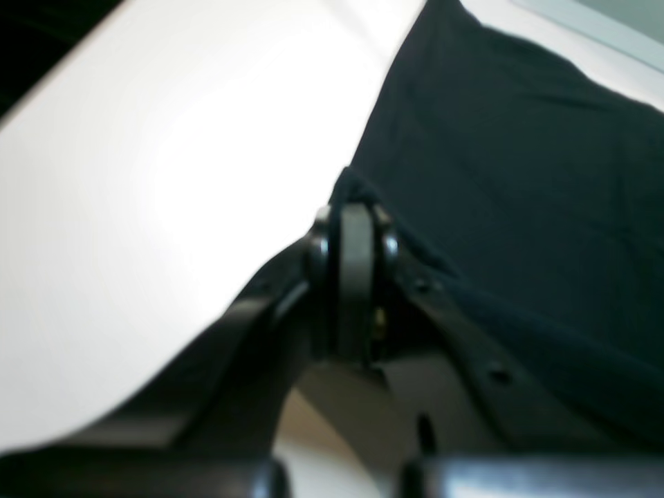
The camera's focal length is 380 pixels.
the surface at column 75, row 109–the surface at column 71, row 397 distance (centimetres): 21.2
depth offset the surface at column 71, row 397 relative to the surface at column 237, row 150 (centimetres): -8.9
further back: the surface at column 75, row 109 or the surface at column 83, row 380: surface at column 75, row 109
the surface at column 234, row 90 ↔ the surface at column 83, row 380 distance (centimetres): 24.4
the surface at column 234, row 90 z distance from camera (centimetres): 32.4
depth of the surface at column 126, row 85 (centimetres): 30.9
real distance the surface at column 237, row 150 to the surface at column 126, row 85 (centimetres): 10.9
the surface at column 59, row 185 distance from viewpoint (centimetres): 26.0
